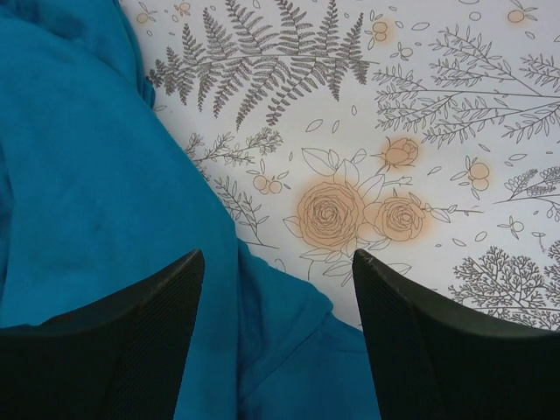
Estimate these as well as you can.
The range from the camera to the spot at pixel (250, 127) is 8.9 inches.
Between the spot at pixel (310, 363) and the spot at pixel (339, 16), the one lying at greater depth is the spot at pixel (339, 16).
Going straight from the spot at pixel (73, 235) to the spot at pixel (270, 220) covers 4.4 inches.
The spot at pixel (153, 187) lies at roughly 7.4 inches from the camera.
